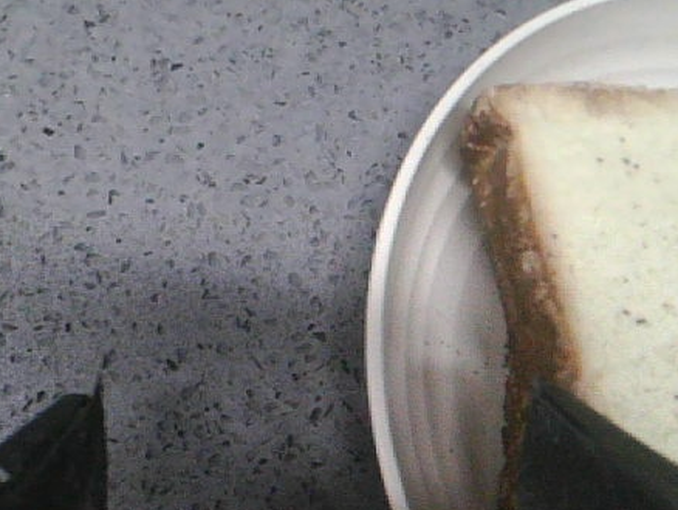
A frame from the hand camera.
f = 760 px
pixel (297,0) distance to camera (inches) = 7.7
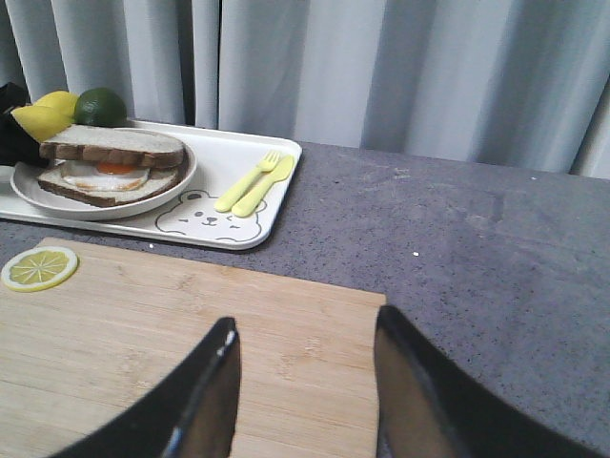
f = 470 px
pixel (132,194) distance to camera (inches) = 19.9
